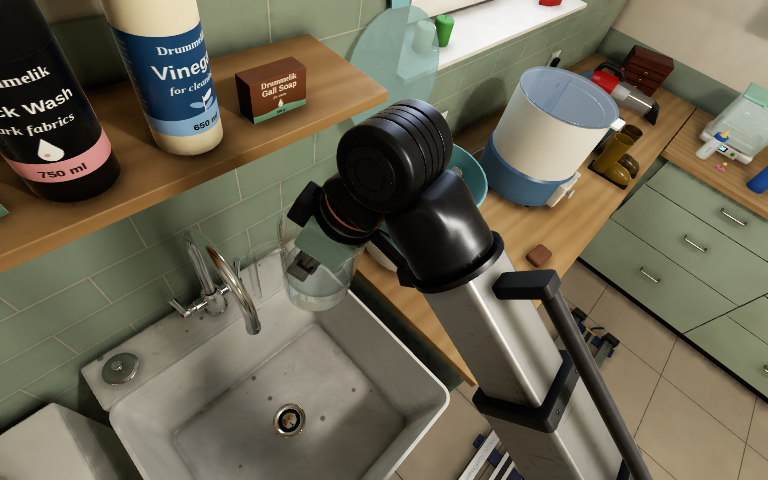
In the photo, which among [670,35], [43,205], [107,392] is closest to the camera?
[43,205]

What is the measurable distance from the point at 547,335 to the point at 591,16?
1.952m

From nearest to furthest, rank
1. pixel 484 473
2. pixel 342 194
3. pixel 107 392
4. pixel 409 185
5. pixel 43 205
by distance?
1. pixel 409 185
2. pixel 342 194
3. pixel 43 205
4. pixel 107 392
5. pixel 484 473

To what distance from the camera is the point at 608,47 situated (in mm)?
2125

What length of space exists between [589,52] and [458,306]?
2.403 meters

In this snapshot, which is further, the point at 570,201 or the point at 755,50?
the point at 755,50

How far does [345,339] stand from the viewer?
116.1 centimetres

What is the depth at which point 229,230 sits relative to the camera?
841mm

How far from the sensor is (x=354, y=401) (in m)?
1.123

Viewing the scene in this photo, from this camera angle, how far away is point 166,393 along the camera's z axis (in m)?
0.859

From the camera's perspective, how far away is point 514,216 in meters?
1.242

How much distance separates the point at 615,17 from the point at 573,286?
1.513 m

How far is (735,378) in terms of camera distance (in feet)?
6.727

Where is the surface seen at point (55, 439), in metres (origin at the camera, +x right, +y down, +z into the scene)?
(-0.625, 0.380, 0.706)

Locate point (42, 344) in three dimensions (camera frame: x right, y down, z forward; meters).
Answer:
(-0.618, 0.189, 0.671)

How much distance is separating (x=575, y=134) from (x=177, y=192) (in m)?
1.013

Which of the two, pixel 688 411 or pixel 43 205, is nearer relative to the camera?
pixel 43 205

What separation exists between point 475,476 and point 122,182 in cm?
169.6

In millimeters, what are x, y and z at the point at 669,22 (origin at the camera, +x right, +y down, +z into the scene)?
(1456, -1109, 1894)

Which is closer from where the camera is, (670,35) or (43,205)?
(43,205)

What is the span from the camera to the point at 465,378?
903mm

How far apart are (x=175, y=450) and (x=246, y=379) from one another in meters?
0.234

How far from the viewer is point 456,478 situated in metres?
1.534
